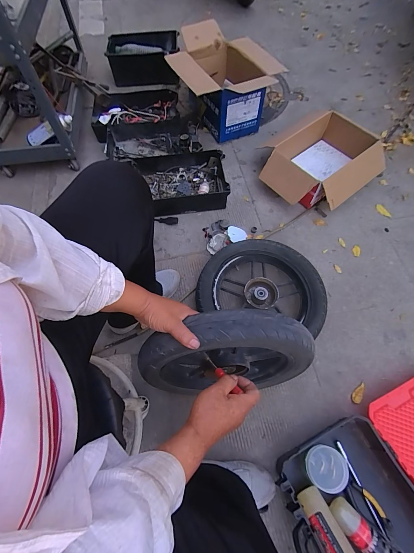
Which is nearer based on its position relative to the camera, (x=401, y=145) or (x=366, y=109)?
(x=401, y=145)

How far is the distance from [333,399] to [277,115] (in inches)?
47.29

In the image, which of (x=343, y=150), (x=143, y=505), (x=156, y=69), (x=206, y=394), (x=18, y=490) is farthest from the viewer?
(x=156, y=69)

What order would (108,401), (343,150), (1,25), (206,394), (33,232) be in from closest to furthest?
(33,232)
(206,394)
(108,401)
(1,25)
(343,150)

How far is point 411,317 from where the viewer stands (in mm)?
812

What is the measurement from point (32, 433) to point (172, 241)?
2.505 feet

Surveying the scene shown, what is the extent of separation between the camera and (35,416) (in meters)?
0.19

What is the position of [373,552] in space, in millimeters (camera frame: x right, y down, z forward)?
(328, 544, 523)

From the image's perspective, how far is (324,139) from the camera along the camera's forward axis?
1.13 metres

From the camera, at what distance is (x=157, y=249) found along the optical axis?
897mm

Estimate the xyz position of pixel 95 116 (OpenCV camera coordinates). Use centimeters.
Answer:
(-49.4, -70.7, 117.6)

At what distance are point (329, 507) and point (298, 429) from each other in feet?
0.49

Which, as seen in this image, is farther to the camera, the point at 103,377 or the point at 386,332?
the point at 386,332

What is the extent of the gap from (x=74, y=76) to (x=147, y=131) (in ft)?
1.28

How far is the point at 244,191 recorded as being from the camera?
3.336 ft

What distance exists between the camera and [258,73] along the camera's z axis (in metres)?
1.00

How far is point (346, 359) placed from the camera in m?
0.74

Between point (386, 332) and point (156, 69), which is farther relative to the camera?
point (156, 69)

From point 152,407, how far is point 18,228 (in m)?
0.55

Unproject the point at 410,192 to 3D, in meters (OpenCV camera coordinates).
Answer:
(0.776, -0.318, 1.049)

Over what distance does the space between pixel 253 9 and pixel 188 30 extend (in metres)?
1.25

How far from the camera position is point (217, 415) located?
0.36 m

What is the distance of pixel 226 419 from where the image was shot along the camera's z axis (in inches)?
14.25
